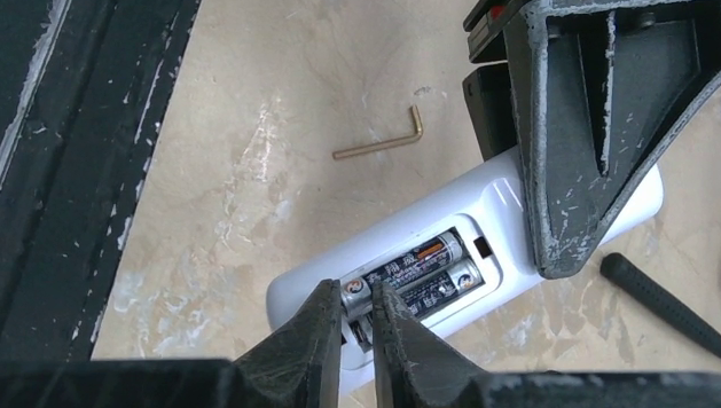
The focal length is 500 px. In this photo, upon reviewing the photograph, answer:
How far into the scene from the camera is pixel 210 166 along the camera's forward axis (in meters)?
0.266

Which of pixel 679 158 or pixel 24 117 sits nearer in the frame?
pixel 24 117

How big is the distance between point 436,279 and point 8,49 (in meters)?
0.233

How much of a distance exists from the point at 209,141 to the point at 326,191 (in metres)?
0.070

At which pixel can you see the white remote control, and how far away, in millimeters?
(385, 233), 161 millimeters

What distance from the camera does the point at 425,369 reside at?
7.9cm

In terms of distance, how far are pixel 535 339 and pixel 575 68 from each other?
0.722 feet

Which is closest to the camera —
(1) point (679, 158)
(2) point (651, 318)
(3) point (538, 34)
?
(3) point (538, 34)

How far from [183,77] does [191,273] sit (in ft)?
0.343

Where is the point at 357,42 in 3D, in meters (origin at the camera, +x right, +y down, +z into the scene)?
(-0.002, -0.099, 0.305)

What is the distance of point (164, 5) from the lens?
270 mm

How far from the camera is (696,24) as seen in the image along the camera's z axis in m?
0.152

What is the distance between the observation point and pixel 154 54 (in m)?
0.265

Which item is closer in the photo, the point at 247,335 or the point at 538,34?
the point at 538,34

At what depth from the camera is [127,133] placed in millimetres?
255

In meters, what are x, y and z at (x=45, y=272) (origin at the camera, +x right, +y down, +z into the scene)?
(-0.149, 0.032, 0.234)

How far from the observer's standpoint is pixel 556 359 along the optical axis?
1.066ft

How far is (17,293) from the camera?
229 mm

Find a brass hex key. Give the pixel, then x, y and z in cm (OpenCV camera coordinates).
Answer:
(383, 144), at (1.4, -3.6, 30.1)
